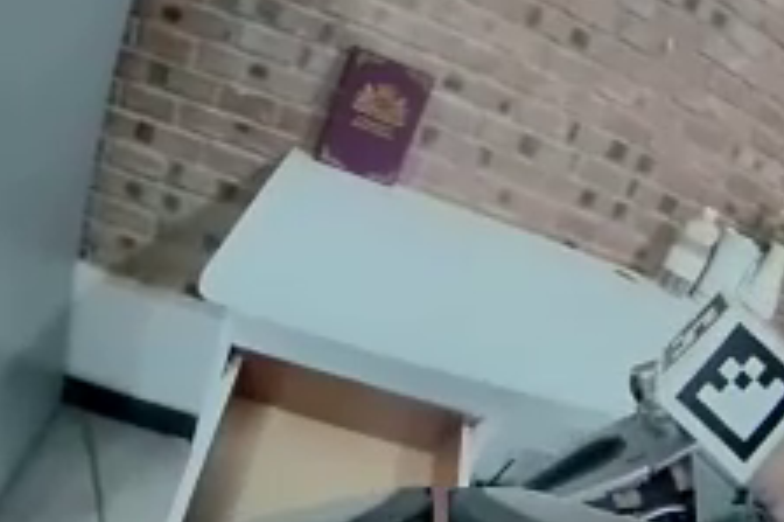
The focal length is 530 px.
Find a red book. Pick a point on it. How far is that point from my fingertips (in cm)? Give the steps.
Where the fingertips would meet: at (459, 476), depth ≈ 11.0 cm
Red book: at (372, 120), depth ≈ 94.1 cm
Ahead = object depth - fingertip depth = 94.1 - 11.0 = 83.1 cm
Right of the fingertips ≈ -10.0 cm
Down from the fingertips ≈ -25.6 cm
Total distance = √(ahead² + right² + down²) = √(83.1² + (-10.0)² + (-25.6)²) = 87.5 cm
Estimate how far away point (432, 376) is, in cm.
51.7
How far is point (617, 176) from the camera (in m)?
1.096
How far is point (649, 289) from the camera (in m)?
1.085
